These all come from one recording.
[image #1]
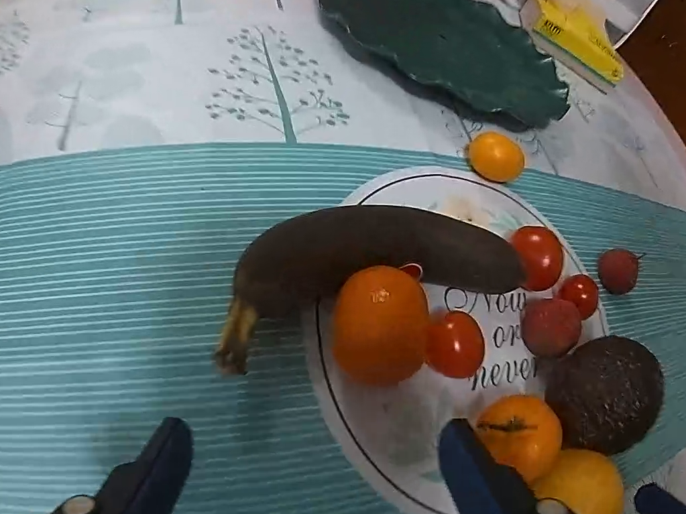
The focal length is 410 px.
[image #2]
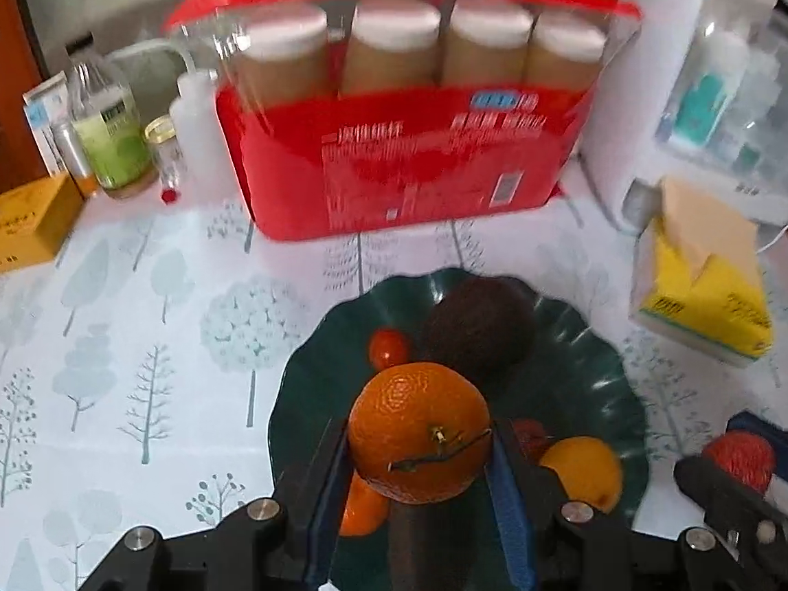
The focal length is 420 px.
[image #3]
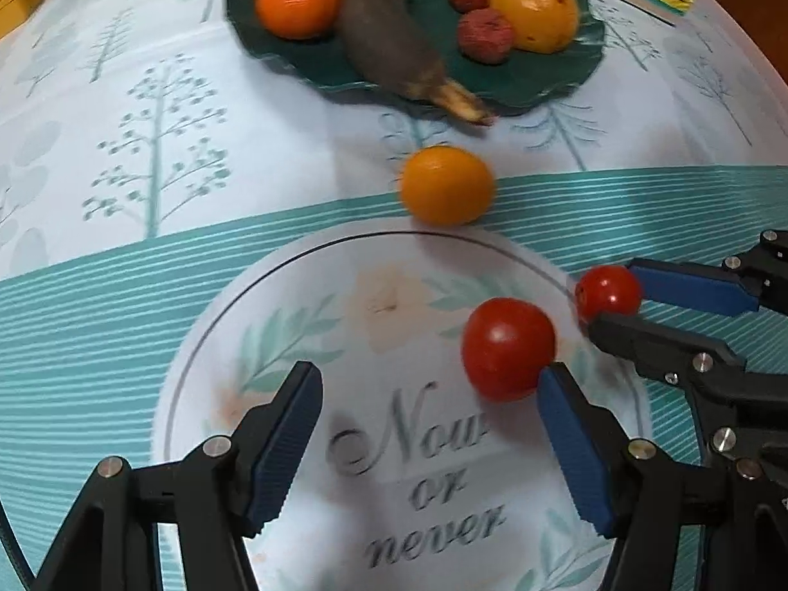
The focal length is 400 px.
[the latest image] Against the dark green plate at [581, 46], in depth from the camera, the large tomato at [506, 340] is closer.
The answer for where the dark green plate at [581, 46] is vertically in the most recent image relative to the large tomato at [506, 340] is up.
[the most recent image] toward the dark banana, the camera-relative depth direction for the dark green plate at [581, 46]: closer
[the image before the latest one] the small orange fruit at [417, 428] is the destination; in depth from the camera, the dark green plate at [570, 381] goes closer
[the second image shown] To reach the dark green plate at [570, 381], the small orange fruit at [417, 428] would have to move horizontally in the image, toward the right.
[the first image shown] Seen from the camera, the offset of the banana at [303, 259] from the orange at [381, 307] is 2.7 cm left, 1.8 cm up and 1.1 cm forward.
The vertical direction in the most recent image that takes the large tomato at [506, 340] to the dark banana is up.
